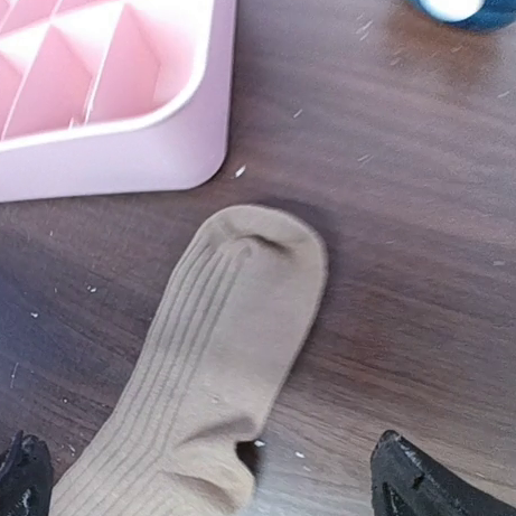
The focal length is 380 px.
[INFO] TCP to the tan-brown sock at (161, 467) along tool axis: 6 centimeters
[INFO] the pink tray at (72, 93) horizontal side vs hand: left
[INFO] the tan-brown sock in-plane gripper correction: 2 centimeters left, 9 centimeters down
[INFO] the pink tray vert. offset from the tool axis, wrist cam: 10 centimeters up
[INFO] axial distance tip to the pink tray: 21 centimeters
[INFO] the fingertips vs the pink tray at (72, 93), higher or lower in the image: lower
